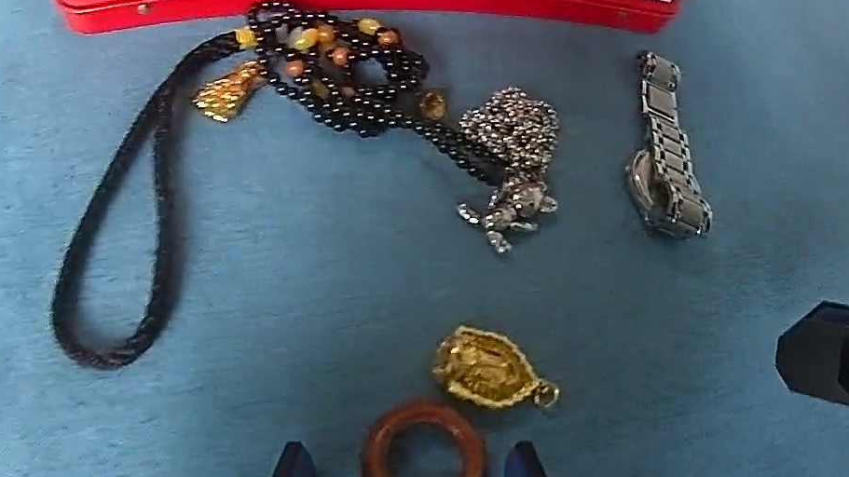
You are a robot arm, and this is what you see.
[request] Seen from the wrist camera, is moving the gold charm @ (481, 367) toward the metal watch a move to the right or to the left?
[reply] right
[request] Is the gold charm down or up from the metal watch, going by the image?
[reply] down
